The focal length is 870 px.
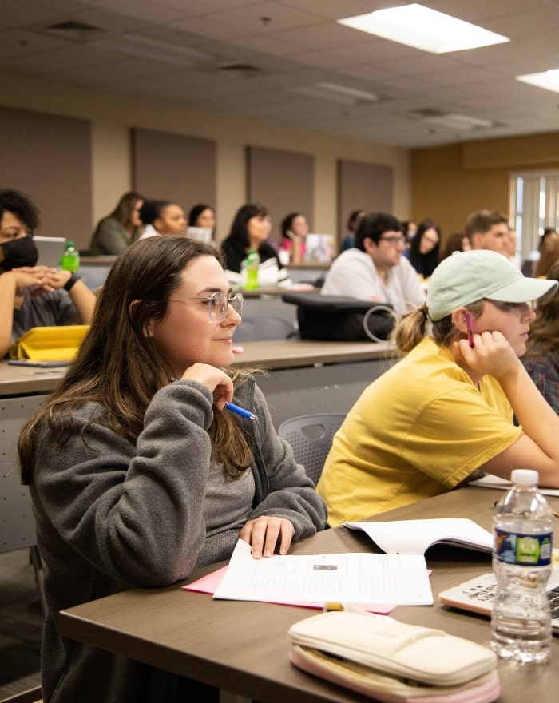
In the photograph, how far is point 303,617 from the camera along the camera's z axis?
1.09 m

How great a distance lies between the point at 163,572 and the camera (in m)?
1.20

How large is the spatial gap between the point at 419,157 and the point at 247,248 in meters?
8.24

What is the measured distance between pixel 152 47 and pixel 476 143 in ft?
23.6

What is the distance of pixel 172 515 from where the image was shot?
125 centimetres

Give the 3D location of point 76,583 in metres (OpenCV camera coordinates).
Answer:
(-0.33, 0.38, 1.41)

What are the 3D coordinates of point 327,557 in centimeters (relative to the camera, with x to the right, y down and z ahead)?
(7, 32, 133)

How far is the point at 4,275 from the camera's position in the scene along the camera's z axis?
324cm

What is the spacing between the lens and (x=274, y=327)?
13.8 ft

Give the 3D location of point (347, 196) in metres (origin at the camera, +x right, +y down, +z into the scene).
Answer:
(1.03, -2.34, 13.05)

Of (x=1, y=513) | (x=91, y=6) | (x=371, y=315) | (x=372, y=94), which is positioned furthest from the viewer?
(x=372, y=94)

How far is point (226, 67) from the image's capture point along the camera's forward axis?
822 centimetres

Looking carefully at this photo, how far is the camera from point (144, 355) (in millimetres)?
1491

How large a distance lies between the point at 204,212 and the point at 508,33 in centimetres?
320

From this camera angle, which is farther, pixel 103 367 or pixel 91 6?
pixel 91 6

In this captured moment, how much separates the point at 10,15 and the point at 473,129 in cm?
733

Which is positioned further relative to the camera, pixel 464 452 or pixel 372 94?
pixel 372 94

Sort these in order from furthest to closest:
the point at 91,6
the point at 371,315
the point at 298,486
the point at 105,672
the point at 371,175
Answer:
the point at 371,175 > the point at 91,6 > the point at 371,315 > the point at 298,486 > the point at 105,672

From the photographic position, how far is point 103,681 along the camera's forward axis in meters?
1.32

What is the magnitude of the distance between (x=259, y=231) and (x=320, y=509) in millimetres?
5394

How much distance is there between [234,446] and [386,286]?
370cm

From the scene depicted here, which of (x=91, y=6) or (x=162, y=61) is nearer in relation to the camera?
(x=91, y=6)

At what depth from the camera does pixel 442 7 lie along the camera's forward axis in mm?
6246
